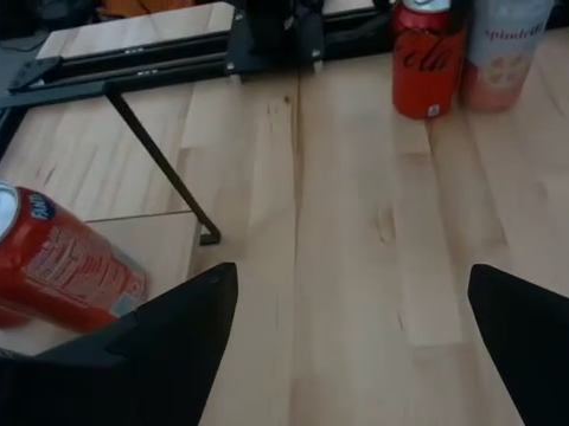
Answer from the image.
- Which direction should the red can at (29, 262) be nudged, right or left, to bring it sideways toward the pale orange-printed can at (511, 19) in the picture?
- Right
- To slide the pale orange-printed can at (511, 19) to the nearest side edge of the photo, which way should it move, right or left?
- Right
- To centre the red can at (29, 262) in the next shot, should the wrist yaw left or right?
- Left
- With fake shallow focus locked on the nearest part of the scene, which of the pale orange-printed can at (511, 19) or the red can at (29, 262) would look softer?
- The pale orange-printed can
